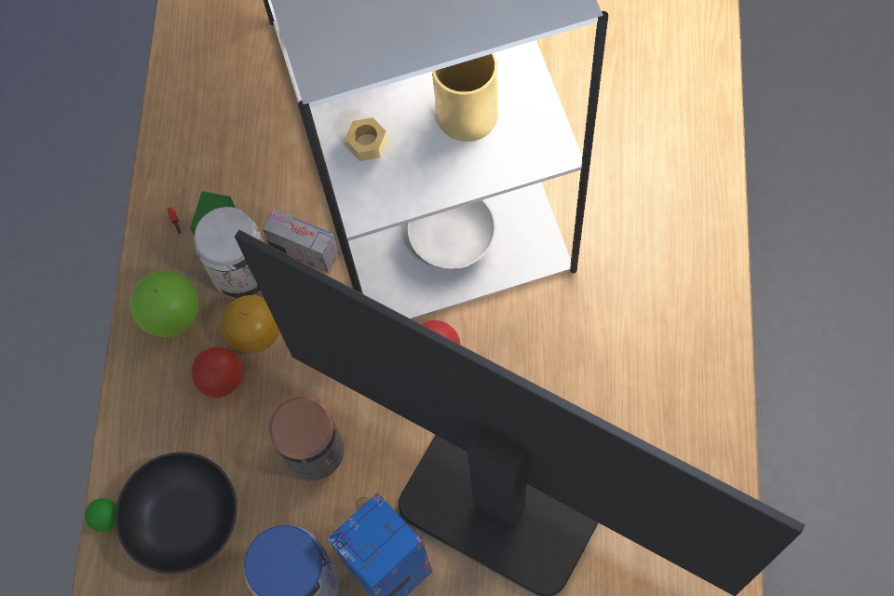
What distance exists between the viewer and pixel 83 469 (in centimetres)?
245.0

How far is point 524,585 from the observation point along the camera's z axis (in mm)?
1524

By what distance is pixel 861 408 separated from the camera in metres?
2.426

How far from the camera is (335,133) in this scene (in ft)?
4.688

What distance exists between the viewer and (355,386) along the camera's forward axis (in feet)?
4.817

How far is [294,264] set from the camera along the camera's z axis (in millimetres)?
1176

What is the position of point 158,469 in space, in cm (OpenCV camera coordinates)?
(-34.4, 20.5, 157.8)

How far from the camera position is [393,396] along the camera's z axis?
1.410 m

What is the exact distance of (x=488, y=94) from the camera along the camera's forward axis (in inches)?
52.91

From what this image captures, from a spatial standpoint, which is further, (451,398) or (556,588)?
(556,588)

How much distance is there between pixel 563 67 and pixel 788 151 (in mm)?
989

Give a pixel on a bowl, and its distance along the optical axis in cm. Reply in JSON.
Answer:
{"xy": [176, 512], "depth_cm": 157.9}

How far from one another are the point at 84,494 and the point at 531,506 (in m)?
1.170

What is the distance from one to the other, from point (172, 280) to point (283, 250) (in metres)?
0.150

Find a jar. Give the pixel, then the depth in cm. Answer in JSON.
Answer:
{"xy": [226, 250], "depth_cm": 157.2}

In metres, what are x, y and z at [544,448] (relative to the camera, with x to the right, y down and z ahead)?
(0.093, 0.144, 1.267)

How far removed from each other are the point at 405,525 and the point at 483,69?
484 mm

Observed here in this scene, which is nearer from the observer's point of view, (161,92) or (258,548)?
(258,548)

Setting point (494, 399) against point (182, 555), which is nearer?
point (494, 399)
